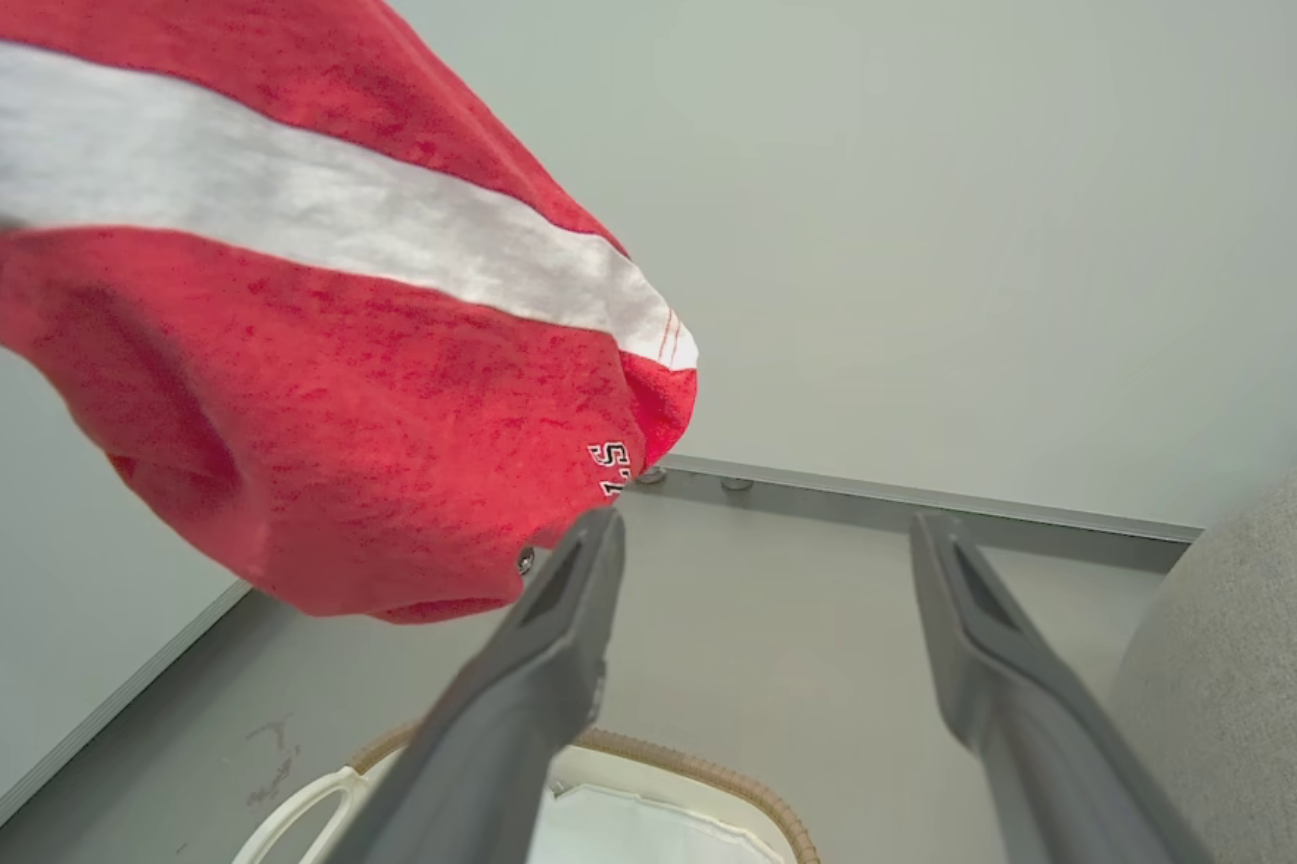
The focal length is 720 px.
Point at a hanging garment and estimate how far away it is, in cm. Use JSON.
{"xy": [286, 356], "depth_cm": 15.1}
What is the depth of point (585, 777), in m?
0.445
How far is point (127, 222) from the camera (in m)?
0.133
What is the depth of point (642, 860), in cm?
44.4
